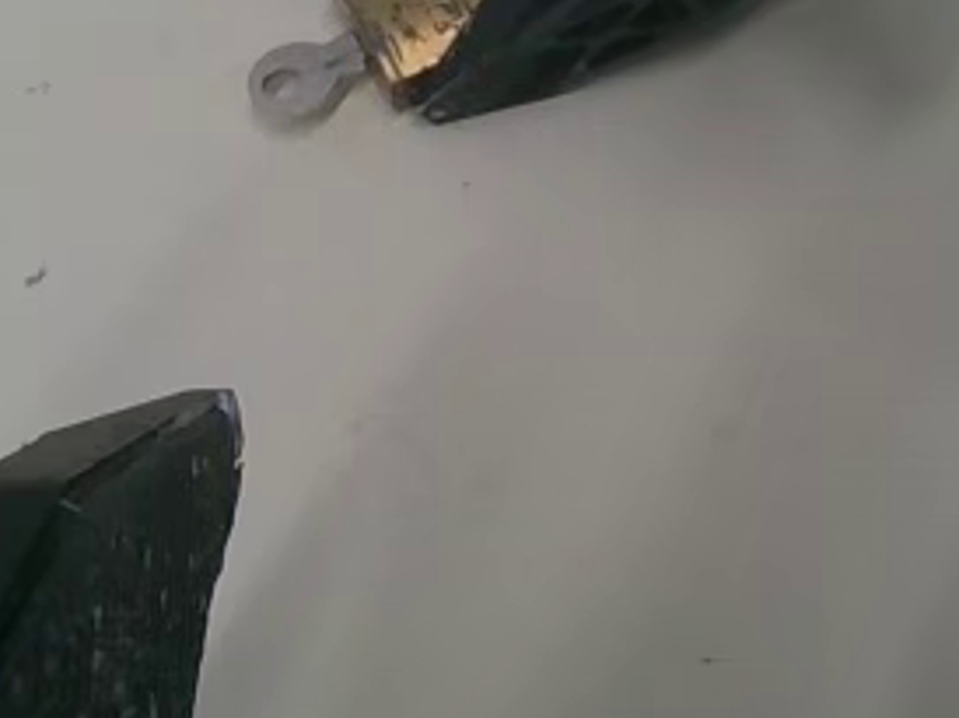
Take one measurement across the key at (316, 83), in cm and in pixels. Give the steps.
Actual size ≈ 1.7 cm
Endpoints: (251, 92), (366, 77)
Apparent size = √((366 − 251)² + (92 − 77)²) = 116 px
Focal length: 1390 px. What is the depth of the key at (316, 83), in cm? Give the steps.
Distance = focal length × actual size ÷ apparent size = 1390 × 1.7 ÷ 116 = 20.4 cm
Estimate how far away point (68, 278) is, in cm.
18.6
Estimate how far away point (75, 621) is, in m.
0.07
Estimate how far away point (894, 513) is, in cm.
15.8
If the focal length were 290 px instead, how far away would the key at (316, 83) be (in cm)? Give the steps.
Distance = focal length × actual size ÷ apparent size = 290 × 1.7 ÷ 116 = 4.2 cm
